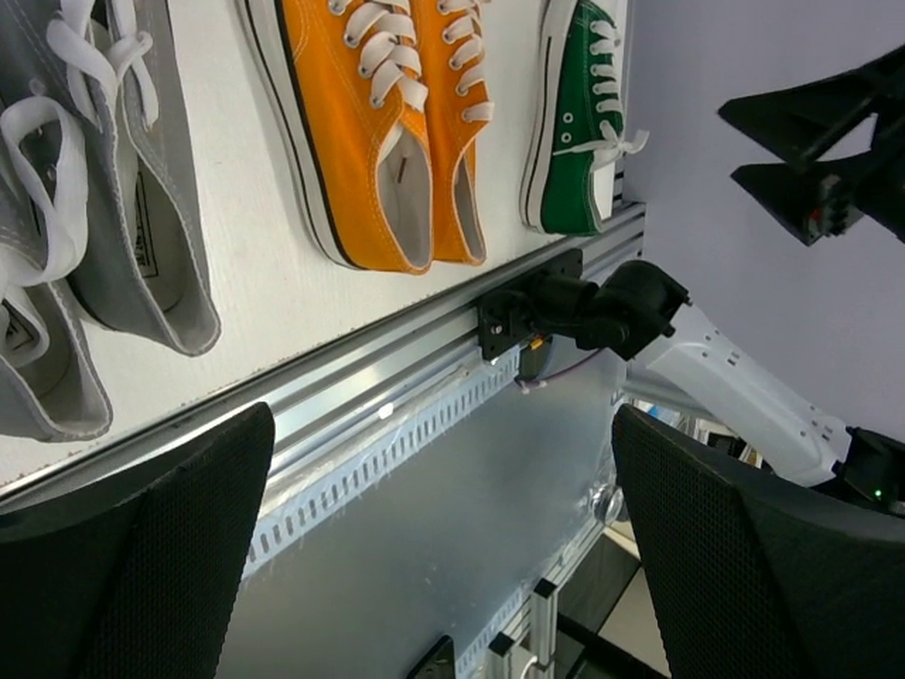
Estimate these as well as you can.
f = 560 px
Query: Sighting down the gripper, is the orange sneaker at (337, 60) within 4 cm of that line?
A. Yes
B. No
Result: B
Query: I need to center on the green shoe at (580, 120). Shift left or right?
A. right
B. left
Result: A
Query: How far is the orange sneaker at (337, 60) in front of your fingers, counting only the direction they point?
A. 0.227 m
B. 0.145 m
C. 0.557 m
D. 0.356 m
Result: A
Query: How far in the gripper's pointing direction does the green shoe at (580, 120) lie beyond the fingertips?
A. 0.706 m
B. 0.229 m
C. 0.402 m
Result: C
